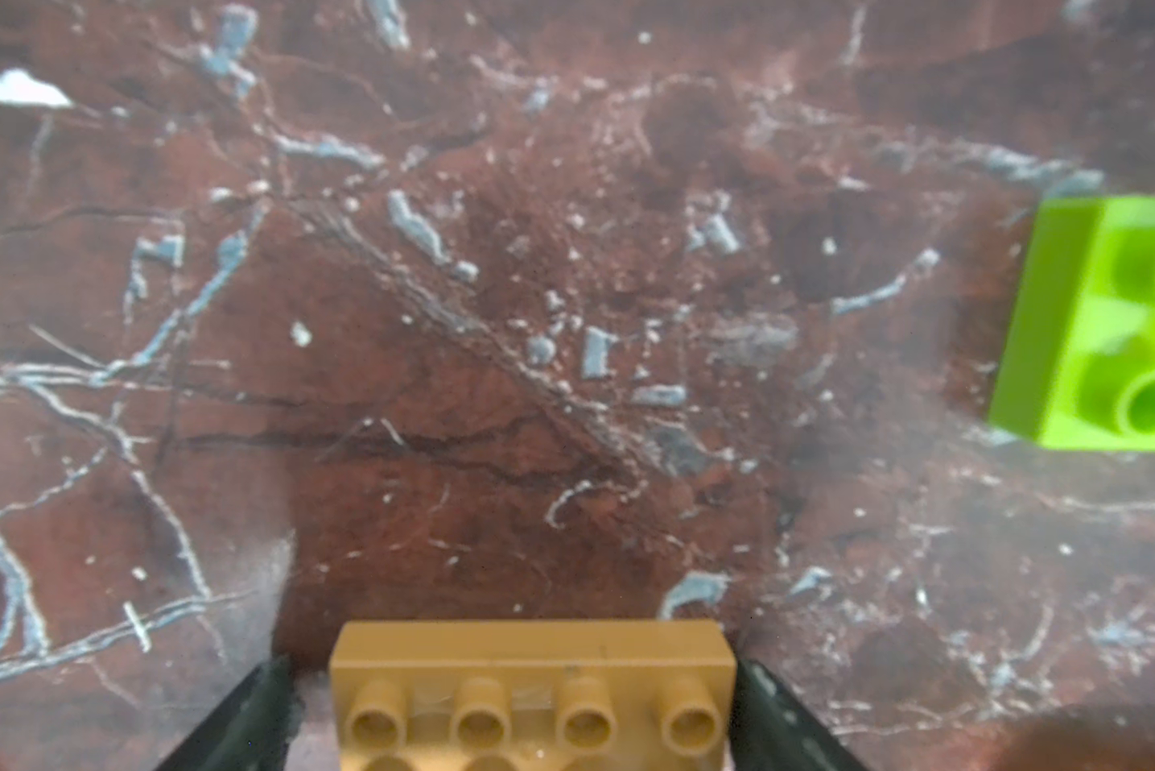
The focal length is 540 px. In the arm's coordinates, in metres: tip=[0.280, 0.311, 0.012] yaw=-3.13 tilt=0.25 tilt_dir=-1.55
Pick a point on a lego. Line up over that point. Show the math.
Lego: pixel (499, 723)
Where the gripper would land: (509, 688)
Error right in the picture: about -0.002 m
Error up in the picture: about 0.003 m
Picture right, in the arm's axes = (cos(yaw), sin(yaw)) = (cos(-3.13), sin(-3.13)) = (-1.000, -0.012)
Picture up, in the arm's axes = (-sin(yaw), cos(yaw)) = (0.012, -1.000)
Move = error right * picture right + error up * picture up = -0.002 * (-1.000, -0.012) + 0.003 * (0.012, -1.000) = (0.002, -0.003) m
New position = tip + move = (0.280, 0.311) + (0.002, -0.003) = (0.282, 0.308) m
Distance to move = sqrt(0.002^2 + (-0.003)^2) = 0.004 m
Already lined up (within 0.02 m)? 0.004 < 0.02, so yes
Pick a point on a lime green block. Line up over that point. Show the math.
Lime green block: pixel (1148, 344)
Where the gripper would land: (509, 688)
Error right in the picture: about 0.084 m
Error up in the picture: about 0.060 m
Picture right, in the arm's axes = (cos(yaw), sin(yaw)) = (cos(-3.13), sin(-3.13)) = (-1.000, -0.012)
Picture up, in the arm's axes = (-sin(yaw), cos(yaw)) = (0.012, -1.000)
Move = error right * picture right + error up * picture up = 0.084 * (-1.000, -0.012) + 0.060 * (0.012, -1.000) = (-0.083, -0.061) m
New position = tip + move = (0.280, 0.311) + (-0.083, -0.061) = (0.197, 0.250) m
Distance to move = sqrt((-0.083)^2 + (-0.061)^2) = 0.103 m
Already lined up (within 0.02 m)? 0.103 >= 0.02, so no
